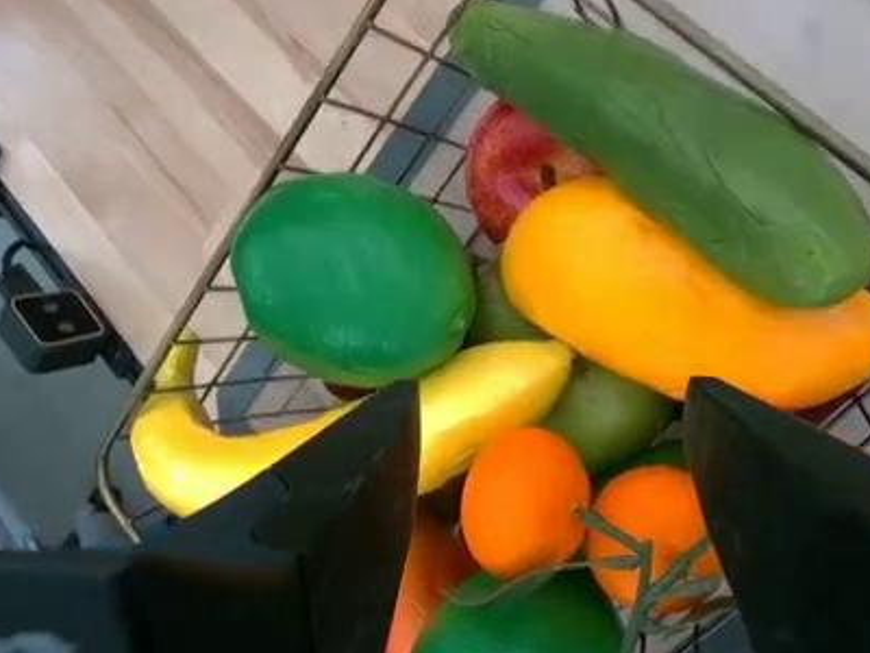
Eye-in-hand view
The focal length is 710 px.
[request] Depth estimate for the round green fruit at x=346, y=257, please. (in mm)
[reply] 215mm
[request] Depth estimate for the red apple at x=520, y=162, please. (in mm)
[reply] 256mm
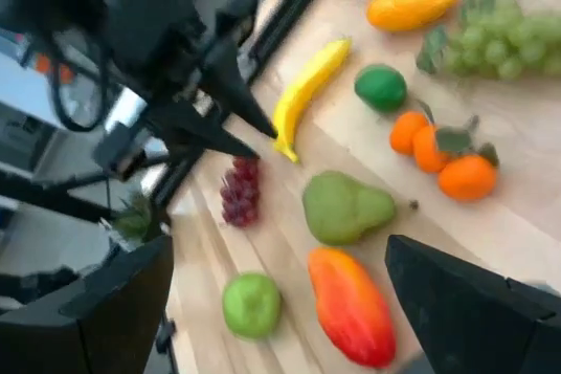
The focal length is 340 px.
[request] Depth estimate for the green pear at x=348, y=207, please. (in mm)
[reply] 351mm
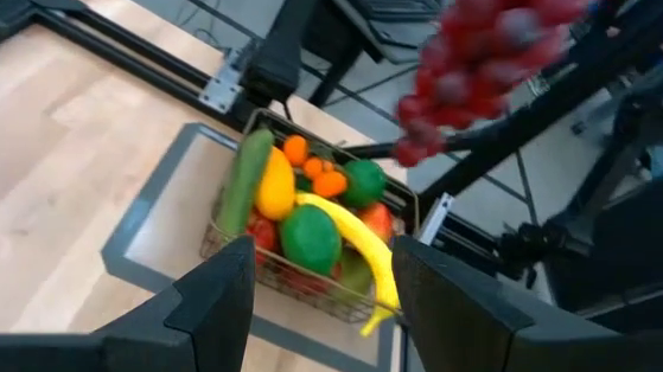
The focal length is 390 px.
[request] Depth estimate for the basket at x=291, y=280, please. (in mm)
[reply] 497mm
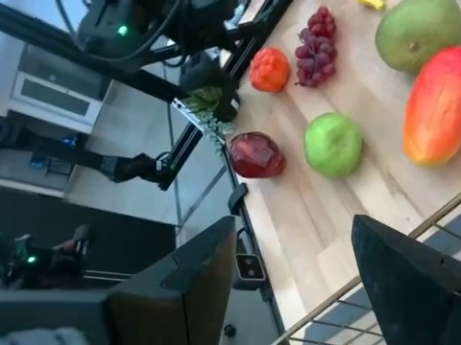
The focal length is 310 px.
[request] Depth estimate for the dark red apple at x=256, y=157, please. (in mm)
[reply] 466mm
